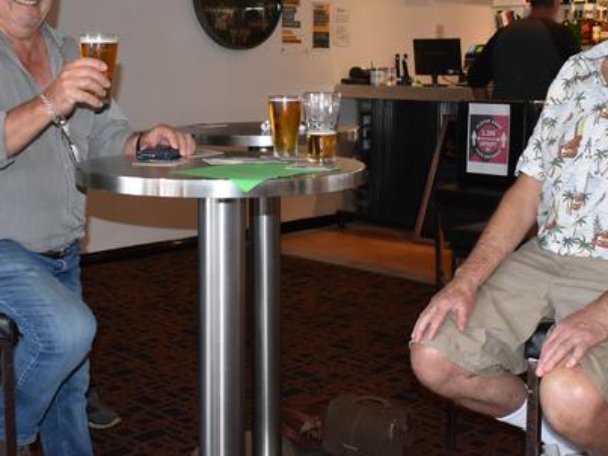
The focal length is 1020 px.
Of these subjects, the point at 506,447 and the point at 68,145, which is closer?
the point at 68,145

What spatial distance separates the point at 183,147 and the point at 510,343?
895mm

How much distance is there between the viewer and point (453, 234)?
10.6 feet

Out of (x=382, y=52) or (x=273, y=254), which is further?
(x=382, y=52)

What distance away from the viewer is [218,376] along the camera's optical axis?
7.24ft

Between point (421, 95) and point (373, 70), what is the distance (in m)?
0.71

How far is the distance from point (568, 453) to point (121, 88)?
4.33 m

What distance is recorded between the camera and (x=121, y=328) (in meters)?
4.59

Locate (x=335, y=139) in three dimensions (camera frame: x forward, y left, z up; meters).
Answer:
(2.30, -0.07, 0.20)

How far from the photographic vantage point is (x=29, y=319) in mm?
2299

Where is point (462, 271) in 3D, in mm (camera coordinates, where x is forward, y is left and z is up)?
(2384, -369, -100)

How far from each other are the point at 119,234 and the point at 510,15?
4414 mm

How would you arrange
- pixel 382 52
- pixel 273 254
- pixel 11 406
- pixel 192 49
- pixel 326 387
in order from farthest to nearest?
pixel 382 52 → pixel 192 49 → pixel 326 387 → pixel 273 254 → pixel 11 406

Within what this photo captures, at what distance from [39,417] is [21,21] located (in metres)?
0.95

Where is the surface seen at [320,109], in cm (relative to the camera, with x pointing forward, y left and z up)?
(233, -4, 27)

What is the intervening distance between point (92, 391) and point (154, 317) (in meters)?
1.28

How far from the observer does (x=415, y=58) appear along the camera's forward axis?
747cm

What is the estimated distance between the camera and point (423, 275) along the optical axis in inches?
224

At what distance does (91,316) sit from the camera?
239cm

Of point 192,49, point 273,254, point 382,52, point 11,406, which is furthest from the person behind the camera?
point 382,52

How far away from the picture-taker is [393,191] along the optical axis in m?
7.11

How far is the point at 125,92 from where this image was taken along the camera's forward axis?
6.20m
